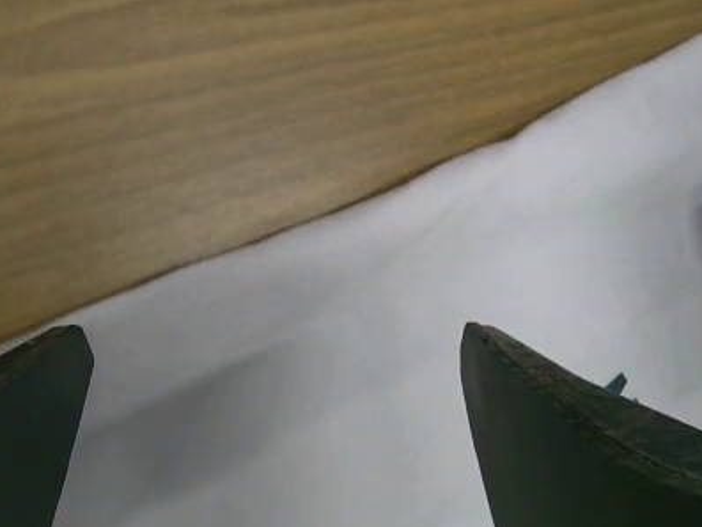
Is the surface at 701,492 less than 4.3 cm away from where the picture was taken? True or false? false
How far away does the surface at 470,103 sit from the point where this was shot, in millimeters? 215 mm
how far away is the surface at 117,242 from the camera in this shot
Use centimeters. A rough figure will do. 16 cm
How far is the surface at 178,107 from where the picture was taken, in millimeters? 170 mm
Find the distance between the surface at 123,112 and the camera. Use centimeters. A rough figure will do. 16 cm
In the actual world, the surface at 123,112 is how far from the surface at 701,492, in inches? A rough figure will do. 6 in
